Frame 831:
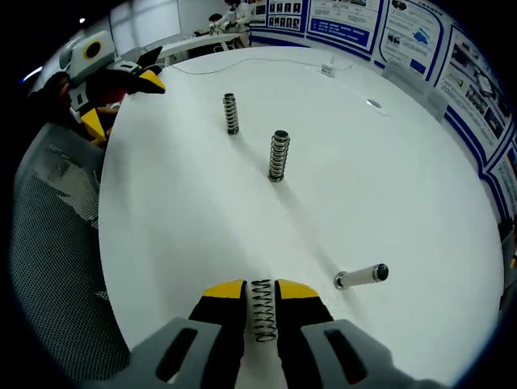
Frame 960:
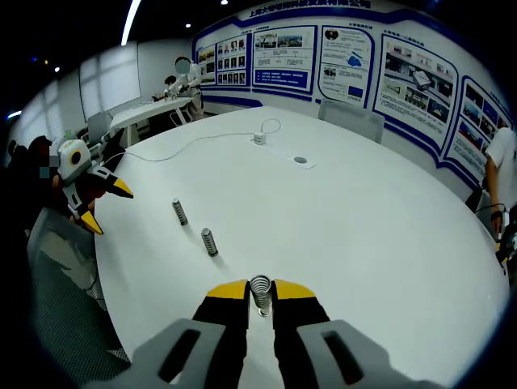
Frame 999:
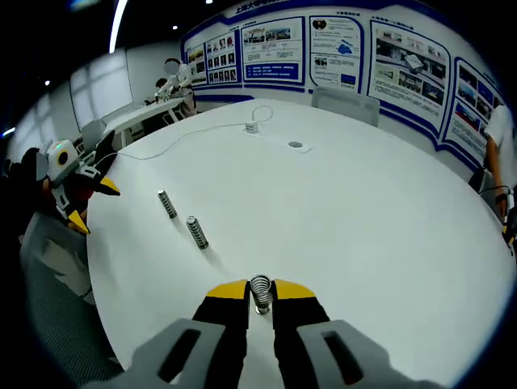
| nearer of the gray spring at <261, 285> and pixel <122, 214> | the gray spring at <261, 285> |
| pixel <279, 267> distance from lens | 20.9 centimetres |
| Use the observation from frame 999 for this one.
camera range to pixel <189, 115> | 226.4 centimetres |
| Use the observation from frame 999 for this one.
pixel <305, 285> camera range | 18.8 centimetres |
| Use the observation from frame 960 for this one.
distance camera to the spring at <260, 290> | 11.5 centimetres |
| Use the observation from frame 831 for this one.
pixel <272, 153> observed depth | 14.6 centimetres |
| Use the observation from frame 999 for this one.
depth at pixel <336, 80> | 152.3 centimetres |
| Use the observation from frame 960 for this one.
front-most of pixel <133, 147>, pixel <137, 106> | pixel <133, 147> |
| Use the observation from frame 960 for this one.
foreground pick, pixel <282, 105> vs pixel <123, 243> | pixel <123, 243> |
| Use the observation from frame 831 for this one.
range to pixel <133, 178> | 17.6 centimetres |
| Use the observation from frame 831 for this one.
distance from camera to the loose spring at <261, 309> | 11.5 centimetres |
